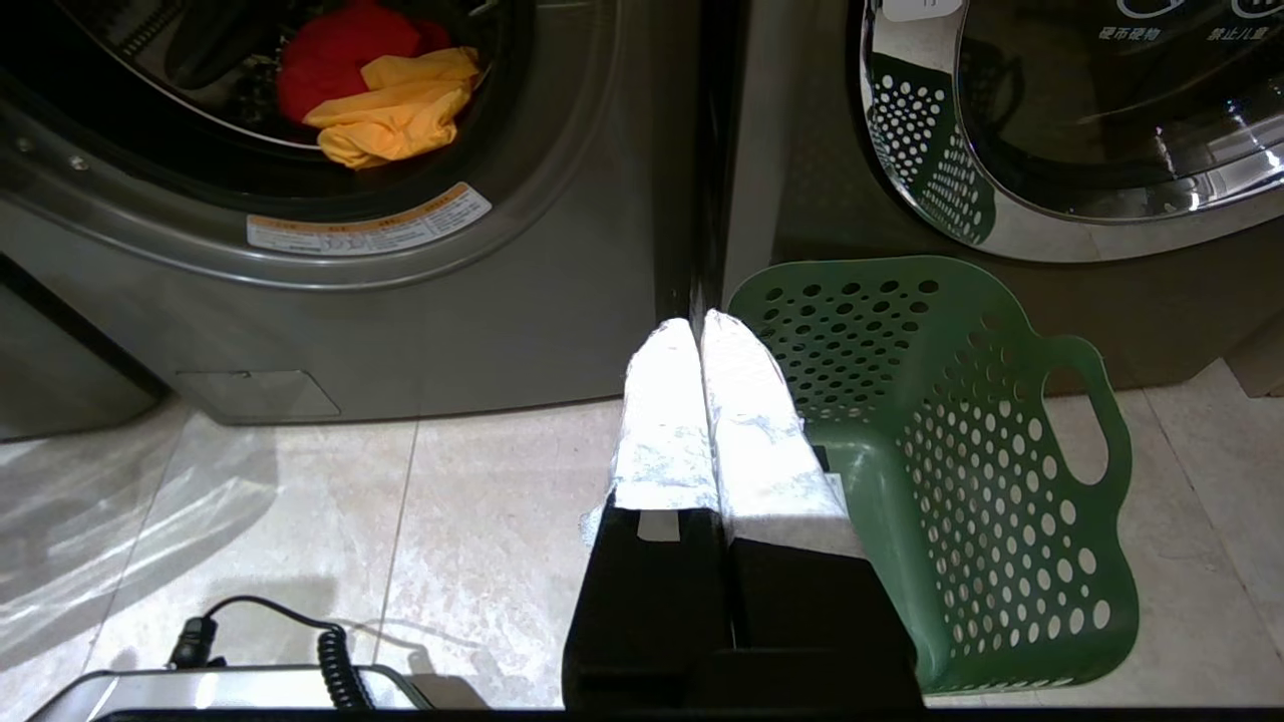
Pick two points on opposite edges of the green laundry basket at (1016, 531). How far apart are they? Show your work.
True size ≈ 38.0 cm
Opposite edges: (877, 259), (1092, 679)
Size in pixels = √((1092 - 877)² + (679 - 259)²) = 472 px
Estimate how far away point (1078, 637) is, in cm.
48.9
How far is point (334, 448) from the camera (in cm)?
87.8
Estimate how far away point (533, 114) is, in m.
0.555
